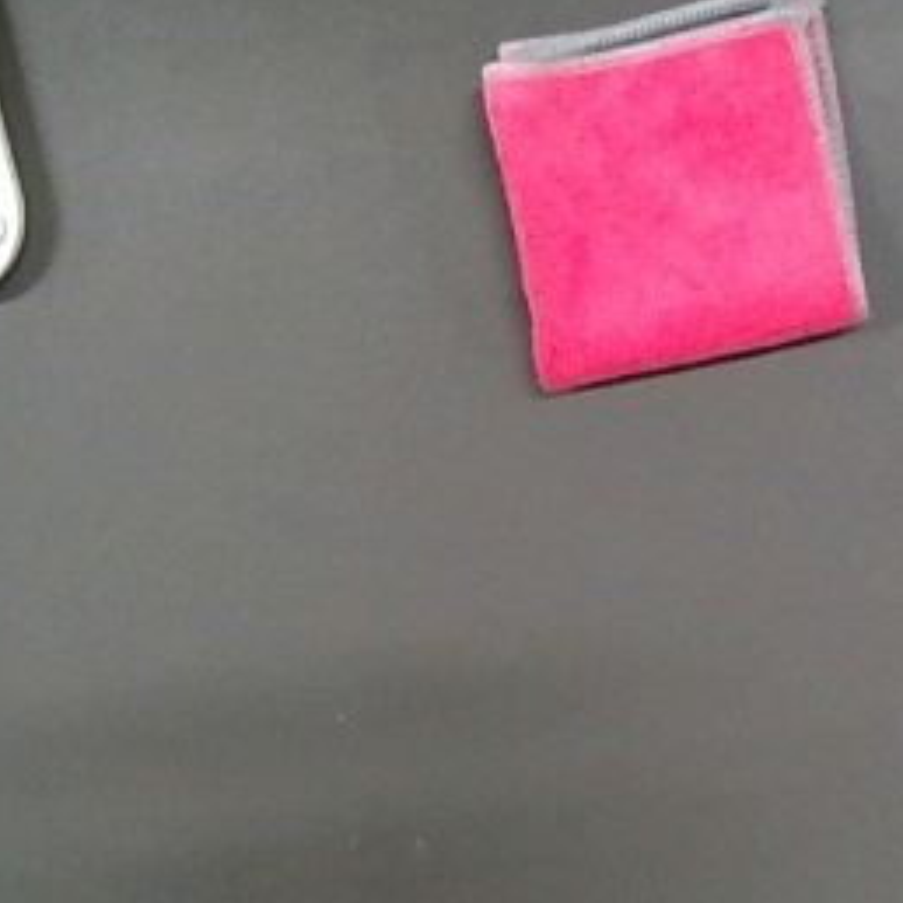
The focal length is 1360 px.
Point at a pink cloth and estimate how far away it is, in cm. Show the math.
Location: (677, 176)
Edge pixels: (647, 23), (711, 357)
Size in the image = √((711 - 647)² + (357 - 23)²) = 340 px
Real size ≈ 11.8 cm
Distance = focal length × real size / size in the image = 1360 × 11.8 / 340 = 47.2 cm
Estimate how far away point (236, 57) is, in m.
0.488
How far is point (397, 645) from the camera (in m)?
0.530
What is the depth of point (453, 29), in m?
0.482
